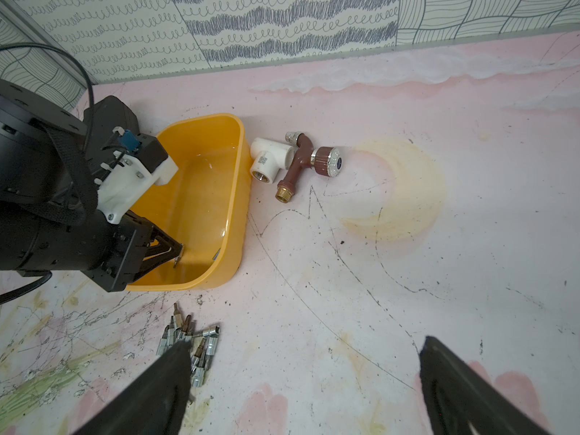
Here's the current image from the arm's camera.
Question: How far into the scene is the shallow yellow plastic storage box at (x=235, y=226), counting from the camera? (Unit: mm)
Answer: 307 mm

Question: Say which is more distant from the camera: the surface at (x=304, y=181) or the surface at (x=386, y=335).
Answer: The surface at (x=304, y=181)

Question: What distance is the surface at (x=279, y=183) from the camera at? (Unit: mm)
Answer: 344 mm

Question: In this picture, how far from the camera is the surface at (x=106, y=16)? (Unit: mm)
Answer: 530 mm

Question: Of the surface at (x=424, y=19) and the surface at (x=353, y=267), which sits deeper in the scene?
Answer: The surface at (x=424, y=19)

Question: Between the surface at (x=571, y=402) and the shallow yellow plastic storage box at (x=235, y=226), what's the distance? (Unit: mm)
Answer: 353 mm

